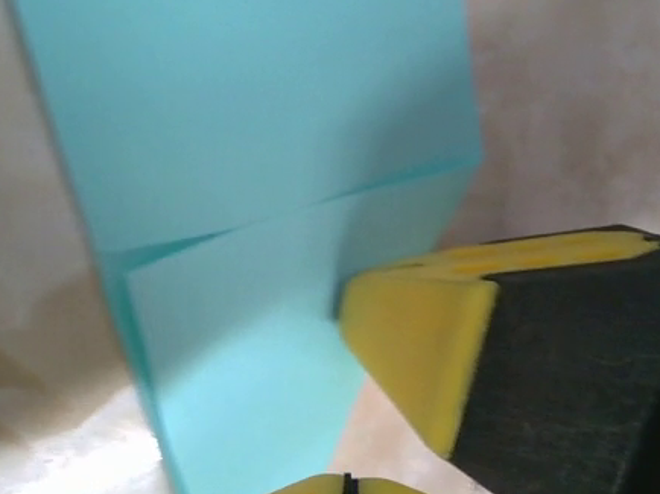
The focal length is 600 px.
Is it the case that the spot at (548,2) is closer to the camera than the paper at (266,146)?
no
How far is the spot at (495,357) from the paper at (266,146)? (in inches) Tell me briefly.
Going straight from the spot at (495,357) to the paper at (266,146) covers 2.4 in.
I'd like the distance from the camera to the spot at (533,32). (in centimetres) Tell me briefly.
The spot at (533,32) is at a depth of 16.1 cm.
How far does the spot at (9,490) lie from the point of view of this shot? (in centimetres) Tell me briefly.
The z-distance from the camera to the spot at (9,490) is 10.2 cm.
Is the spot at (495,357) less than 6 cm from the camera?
no
